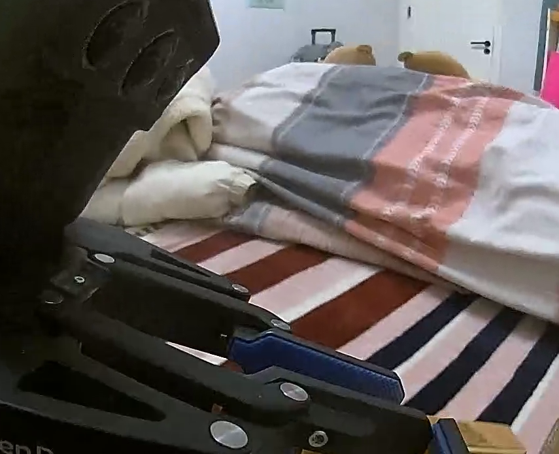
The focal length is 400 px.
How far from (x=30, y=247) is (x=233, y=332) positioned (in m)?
0.070

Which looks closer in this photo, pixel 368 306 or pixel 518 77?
pixel 368 306

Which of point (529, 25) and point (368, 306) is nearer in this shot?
point (368, 306)

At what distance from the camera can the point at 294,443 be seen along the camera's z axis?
8.2cm

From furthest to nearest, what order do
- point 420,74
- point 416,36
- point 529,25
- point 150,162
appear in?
point 416,36 → point 529,25 → point 150,162 → point 420,74

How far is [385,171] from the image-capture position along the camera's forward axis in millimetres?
572

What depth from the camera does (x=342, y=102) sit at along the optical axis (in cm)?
69.7

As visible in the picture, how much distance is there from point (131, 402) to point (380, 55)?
348.2 centimetres

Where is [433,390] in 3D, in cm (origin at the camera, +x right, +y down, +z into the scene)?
(15.2, 16.1, 35.5)

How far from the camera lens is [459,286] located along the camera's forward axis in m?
0.508

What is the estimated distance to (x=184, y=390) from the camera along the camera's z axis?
78mm

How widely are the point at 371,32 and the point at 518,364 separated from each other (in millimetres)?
3163

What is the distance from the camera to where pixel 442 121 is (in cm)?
60.6

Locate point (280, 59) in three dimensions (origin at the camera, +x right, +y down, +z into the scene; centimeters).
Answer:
(-3.9, -115.7, 260.0)

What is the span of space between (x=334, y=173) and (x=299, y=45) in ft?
7.718

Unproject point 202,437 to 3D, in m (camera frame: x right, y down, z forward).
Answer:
(-0.014, 0.035, 0.061)

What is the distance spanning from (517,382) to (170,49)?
431mm

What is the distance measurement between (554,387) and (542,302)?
0.110m

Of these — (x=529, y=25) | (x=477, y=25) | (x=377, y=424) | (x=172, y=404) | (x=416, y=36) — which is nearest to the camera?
(x=172, y=404)

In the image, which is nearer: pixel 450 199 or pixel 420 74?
pixel 450 199

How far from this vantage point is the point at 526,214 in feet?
1.427

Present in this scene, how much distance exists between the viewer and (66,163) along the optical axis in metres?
0.085

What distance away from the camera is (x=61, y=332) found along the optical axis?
0.260 ft
